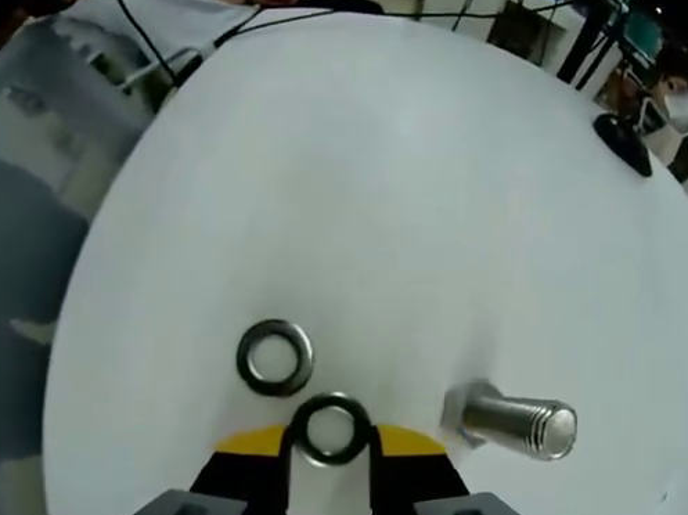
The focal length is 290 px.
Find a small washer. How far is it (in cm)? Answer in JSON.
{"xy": [263, 330], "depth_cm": 13.1}
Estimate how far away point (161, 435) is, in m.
0.121
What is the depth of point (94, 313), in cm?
13.9
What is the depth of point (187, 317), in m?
0.136
